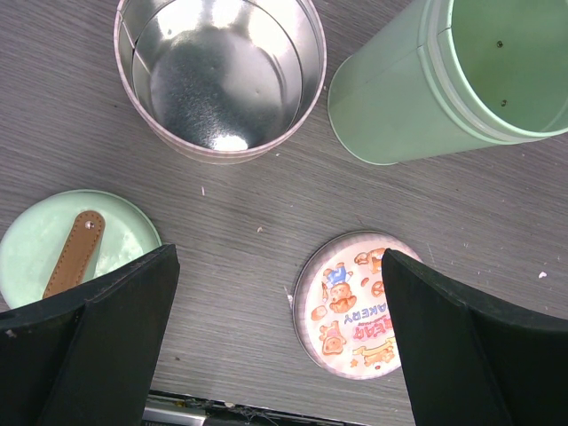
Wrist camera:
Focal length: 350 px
Query: What's the z-distance of the surface at (217,310) from the camera in m?
Result: 0.295m
Query: Estimate the depth separation of the surface at (166,89) relative to the surface at (520,319). Answer in m.
Result: 0.201m
Query: How far back from the lens is the surface at (364,24) in m?
Result: 0.312m
Query: Estimate the real-world distance between the surface at (166,89) and the surface at (524,17). Answer in m.
Result: 0.245m
Query: How far back from the lens is the surface at (524,17) in m?
Result: 0.205m
Query: How far does the camera sit from the surface at (39,24) in m?
Result: 0.254m
Query: I'd like the distance from the camera to the surface at (390,18). Answer in m.
Result: 0.317m
